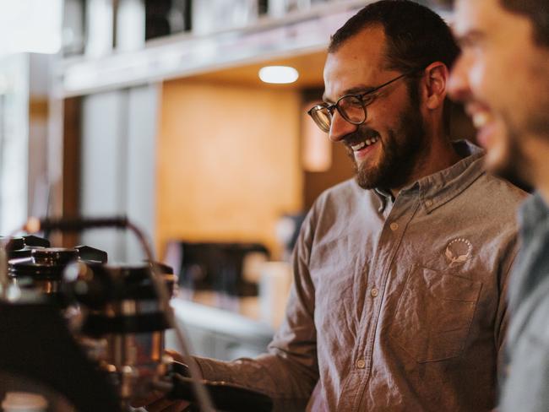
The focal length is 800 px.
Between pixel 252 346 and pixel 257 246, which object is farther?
pixel 257 246

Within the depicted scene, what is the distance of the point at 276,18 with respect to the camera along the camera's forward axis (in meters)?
3.37

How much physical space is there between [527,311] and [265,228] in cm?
403

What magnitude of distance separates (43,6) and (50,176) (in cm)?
120

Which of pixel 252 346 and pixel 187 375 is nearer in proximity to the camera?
pixel 187 375

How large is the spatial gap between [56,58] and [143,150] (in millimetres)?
1052

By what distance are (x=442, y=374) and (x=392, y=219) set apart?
1.00 ft

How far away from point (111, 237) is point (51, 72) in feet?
3.87

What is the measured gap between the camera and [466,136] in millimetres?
3680

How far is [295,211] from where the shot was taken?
485 cm

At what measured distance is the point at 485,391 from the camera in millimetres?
1377

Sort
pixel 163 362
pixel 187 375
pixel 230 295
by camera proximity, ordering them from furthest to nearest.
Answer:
pixel 230 295
pixel 187 375
pixel 163 362

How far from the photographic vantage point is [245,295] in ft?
13.8

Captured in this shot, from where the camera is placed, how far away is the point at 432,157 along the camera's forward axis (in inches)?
61.3

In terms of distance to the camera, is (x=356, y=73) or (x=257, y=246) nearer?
(x=356, y=73)

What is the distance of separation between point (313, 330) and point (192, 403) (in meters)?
0.65

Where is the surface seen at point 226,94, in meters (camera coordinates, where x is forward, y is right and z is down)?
(4.70, -0.28, -0.66)

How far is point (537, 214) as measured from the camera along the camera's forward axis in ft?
2.91

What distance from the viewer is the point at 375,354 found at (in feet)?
4.69

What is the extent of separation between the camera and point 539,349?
0.77 meters

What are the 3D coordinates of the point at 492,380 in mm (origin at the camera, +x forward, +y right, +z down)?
(1378, 378, 302)

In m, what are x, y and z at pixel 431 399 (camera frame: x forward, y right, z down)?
(1.38, 0.27, 0.34)

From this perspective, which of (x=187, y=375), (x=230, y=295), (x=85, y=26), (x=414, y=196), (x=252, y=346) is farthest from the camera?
(x=85, y=26)
